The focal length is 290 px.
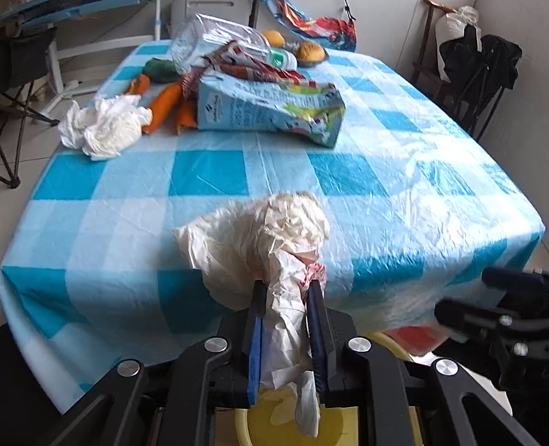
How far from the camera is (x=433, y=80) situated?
1.147 meters

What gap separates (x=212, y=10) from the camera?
38.35 inches

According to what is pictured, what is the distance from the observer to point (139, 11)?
1.014 m

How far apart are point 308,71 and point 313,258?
361 mm

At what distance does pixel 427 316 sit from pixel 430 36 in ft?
5.001

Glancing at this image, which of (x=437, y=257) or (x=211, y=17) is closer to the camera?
(x=437, y=257)

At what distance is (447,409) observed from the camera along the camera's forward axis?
0.152ft

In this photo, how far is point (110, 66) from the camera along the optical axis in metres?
1.213

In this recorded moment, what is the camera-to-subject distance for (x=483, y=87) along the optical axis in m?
0.866

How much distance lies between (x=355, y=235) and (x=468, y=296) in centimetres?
19.2

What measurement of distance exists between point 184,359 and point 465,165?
32.4cm

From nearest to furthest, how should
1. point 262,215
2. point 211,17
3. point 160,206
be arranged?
point 262,215 → point 160,206 → point 211,17

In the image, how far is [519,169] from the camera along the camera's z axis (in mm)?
1002

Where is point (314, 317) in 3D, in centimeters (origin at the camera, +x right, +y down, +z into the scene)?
(1.3, 3.1, 9.1)

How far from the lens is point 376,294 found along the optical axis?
0.177m

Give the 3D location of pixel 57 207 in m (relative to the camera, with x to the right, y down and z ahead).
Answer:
(-0.147, -0.009, 0.154)

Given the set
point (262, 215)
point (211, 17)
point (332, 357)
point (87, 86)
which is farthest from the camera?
point (87, 86)

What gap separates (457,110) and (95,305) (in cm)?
149.1

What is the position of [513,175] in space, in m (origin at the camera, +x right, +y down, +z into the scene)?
(1.171, -0.226, 1.039)

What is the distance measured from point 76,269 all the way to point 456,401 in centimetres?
17.2

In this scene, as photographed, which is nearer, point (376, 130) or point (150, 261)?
point (150, 261)

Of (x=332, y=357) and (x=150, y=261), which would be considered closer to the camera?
(x=332, y=357)

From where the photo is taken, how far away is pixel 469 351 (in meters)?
0.301
